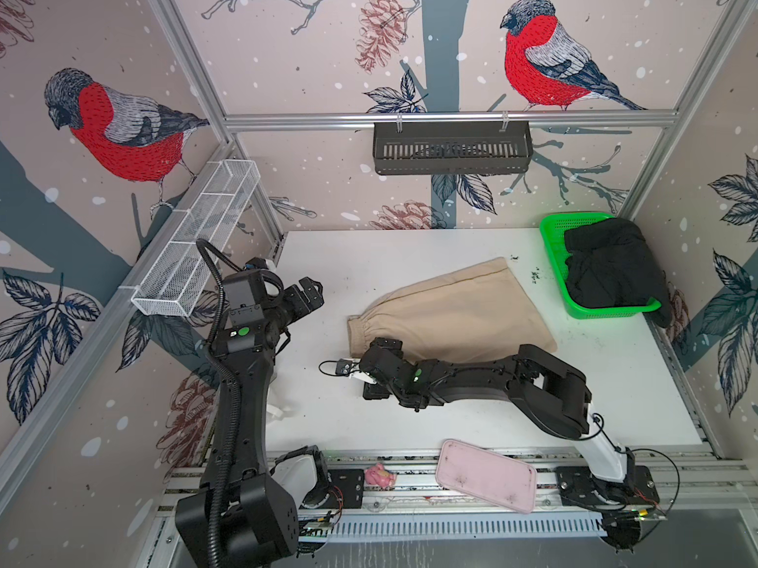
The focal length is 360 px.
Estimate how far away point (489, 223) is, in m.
1.244
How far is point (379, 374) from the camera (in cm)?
68.1
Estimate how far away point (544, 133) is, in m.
1.006
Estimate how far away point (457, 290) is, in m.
1.062
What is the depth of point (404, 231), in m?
1.267
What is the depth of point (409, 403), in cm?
65.7
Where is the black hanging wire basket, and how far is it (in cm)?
(415, 147), 95.3 cm
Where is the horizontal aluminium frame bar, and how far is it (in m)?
(382, 120), 0.927 m
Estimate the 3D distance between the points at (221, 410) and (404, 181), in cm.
82.7
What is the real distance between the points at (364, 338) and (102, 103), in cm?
69.2
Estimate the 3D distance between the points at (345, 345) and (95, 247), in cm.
55.0
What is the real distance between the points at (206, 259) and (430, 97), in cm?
66.7
